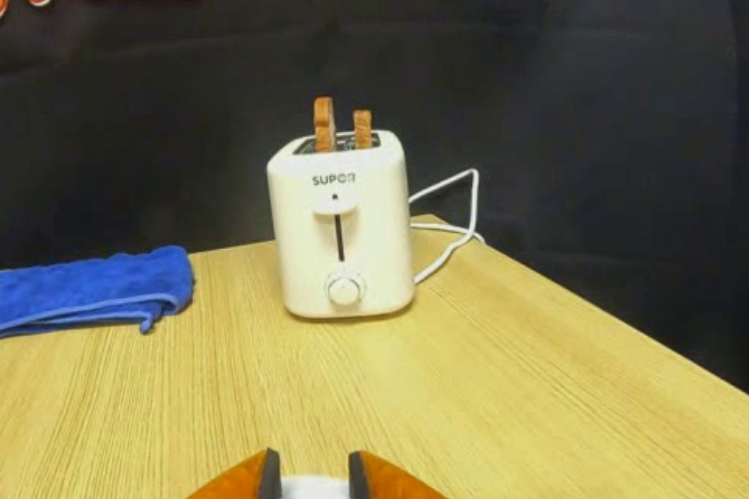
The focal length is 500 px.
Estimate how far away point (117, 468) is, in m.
0.29
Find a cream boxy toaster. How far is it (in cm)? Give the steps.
Location: (334, 188)
Edge pixels: (274, 232), (407, 219)
Span in the image = sqrt((407 - 274)^2 + (232 - 219)^2) = 134 px
Physical span ≈ 12.3 cm
Distance from the camera = focal length * physical span / span in the image = 500 * 12.3 / 134 = 45.9 cm
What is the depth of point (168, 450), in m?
0.31
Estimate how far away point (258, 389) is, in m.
0.38
